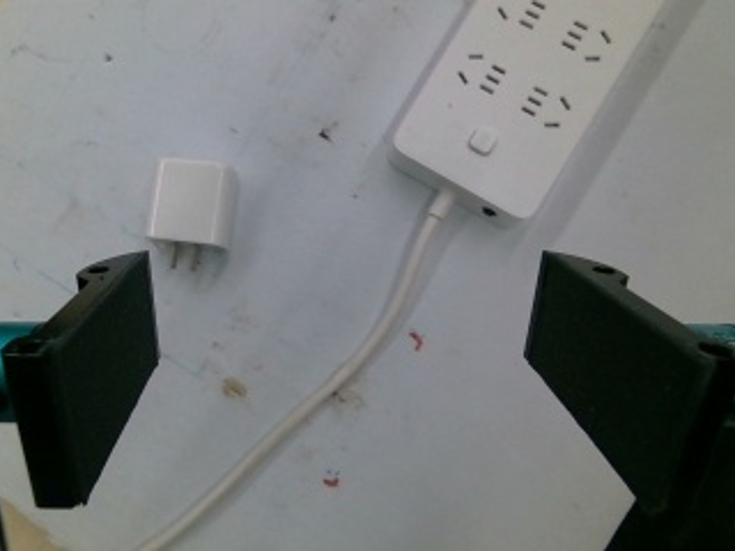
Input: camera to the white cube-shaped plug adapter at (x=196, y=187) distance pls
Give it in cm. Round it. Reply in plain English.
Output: The camera sees the white cube-shaped plug adapter at (x=196, y=187) at a depth of 29 centimetres.
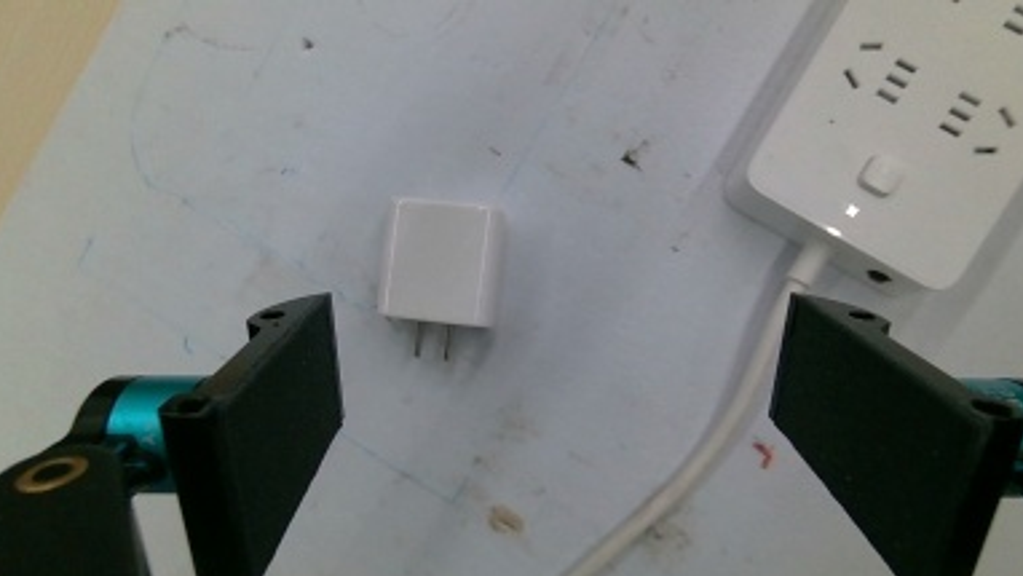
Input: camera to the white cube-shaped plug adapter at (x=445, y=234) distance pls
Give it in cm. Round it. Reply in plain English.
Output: The camera sees the white cube-shaped plug adapter at (x=445, y=234) at a depth of 24 centimetres.
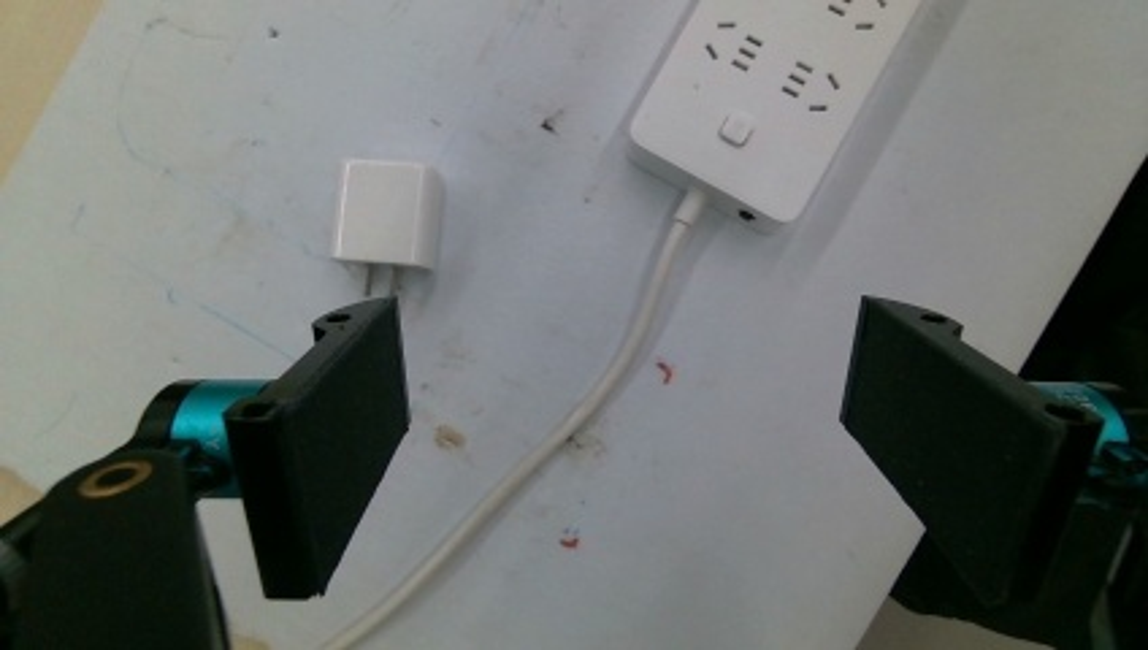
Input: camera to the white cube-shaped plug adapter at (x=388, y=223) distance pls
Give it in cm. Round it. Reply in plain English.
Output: The camera sees the white cube-shaped plug adapter at (x=388, y=223) at a depth of 28 centimetres.
